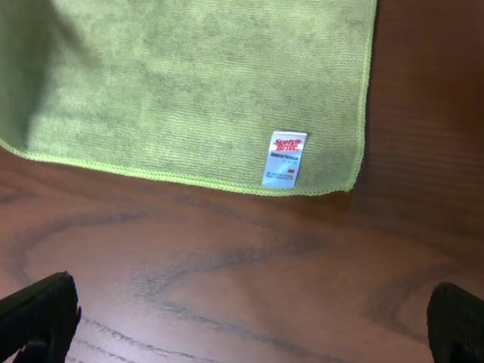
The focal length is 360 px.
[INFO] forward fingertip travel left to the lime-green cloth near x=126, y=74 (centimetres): 18.4
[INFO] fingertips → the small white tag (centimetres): 14.6
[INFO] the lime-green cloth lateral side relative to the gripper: left
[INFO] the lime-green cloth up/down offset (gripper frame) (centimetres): up: 3.0
